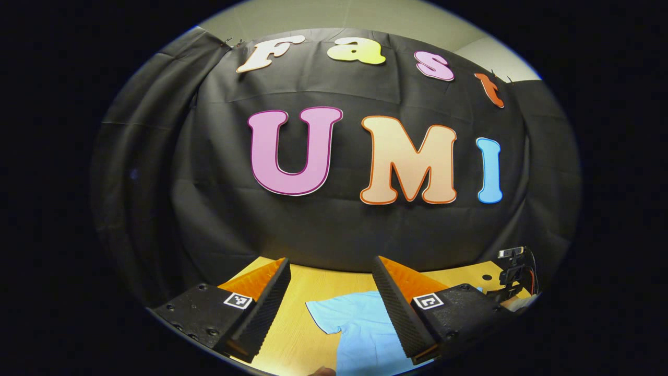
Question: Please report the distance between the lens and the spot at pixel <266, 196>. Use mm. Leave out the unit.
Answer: 501

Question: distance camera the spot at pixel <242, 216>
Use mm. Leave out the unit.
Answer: 531

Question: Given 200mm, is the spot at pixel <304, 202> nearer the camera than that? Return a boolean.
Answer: False

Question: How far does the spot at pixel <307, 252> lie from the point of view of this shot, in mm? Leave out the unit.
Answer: 542

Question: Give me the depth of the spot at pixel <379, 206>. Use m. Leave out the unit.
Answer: 0.476

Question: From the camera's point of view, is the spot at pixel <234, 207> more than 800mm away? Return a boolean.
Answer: False

